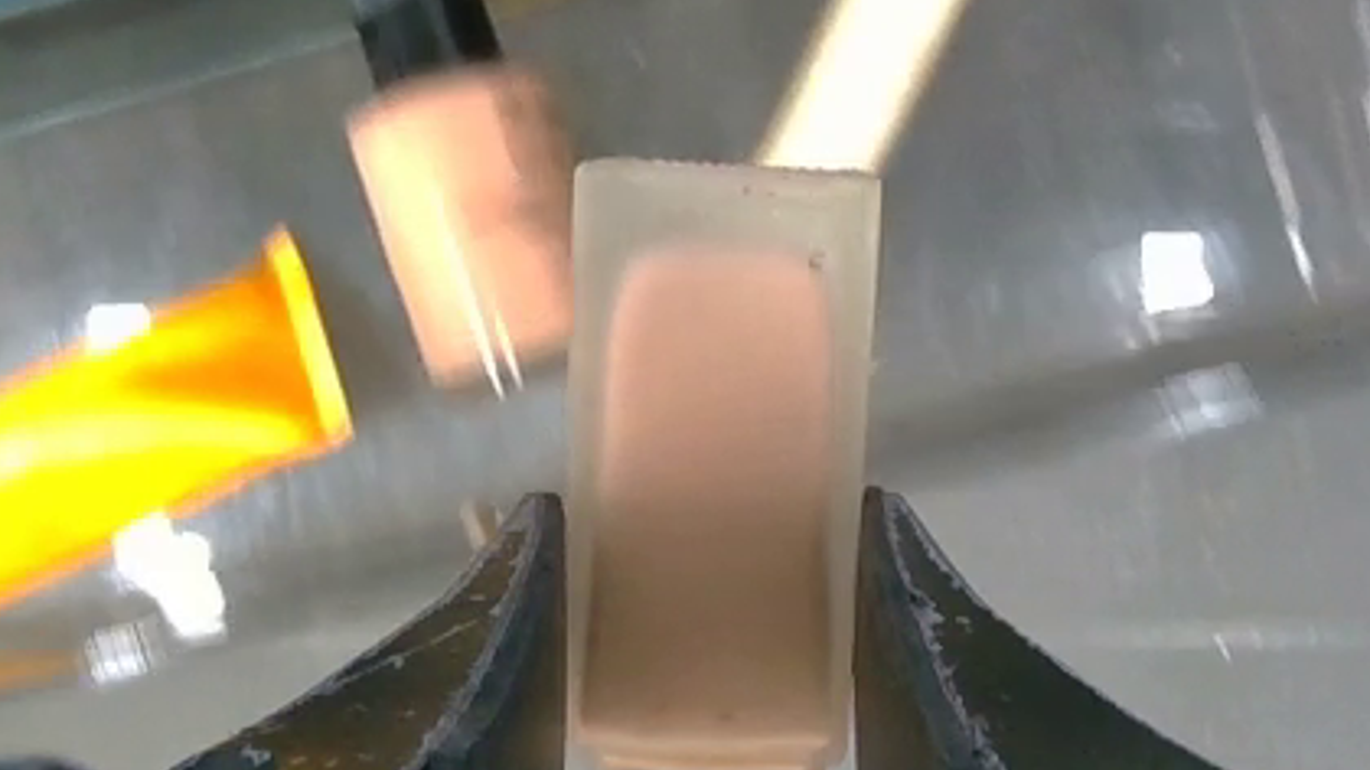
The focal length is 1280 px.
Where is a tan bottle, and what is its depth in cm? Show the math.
Position in the image: (464, 148)
Edge pixels: (349, 139), (535, 80)
Span in the image = sqrt((535 - 349)**2 + (139 - 80)**2) = 195 px
Actual span ~ 3.3 cm
Depth = focal length * actual span / span in the image = 1280 * 3.3 / 195 = 21.7 cm
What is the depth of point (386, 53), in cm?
21.7
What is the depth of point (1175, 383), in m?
0.32
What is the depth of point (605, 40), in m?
0.33
